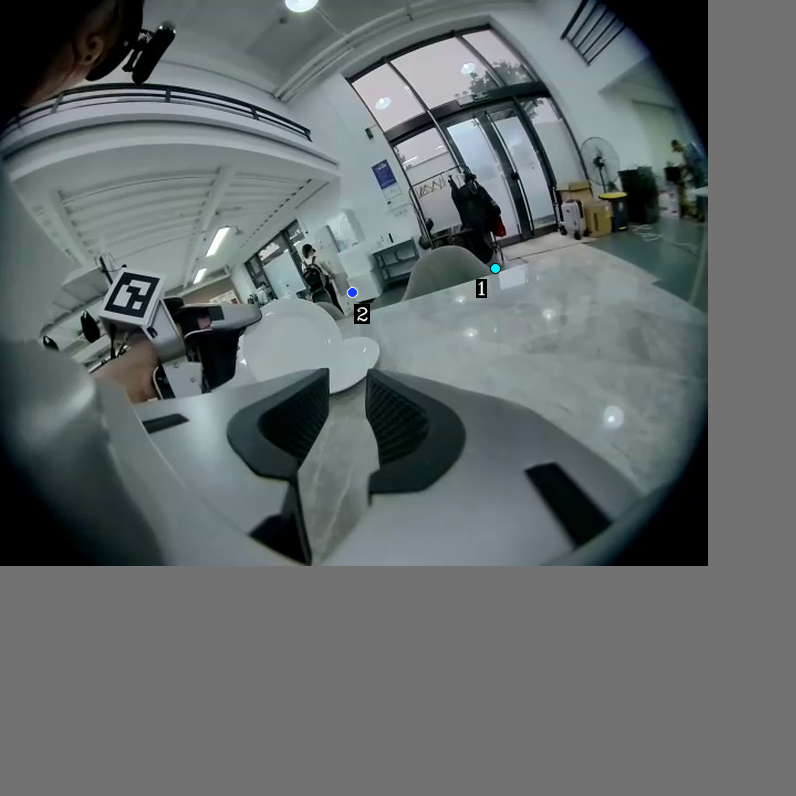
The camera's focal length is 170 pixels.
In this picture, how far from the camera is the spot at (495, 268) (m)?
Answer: 1.96
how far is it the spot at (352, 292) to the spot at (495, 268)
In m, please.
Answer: 2.42
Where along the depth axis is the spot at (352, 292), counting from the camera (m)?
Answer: 3.18
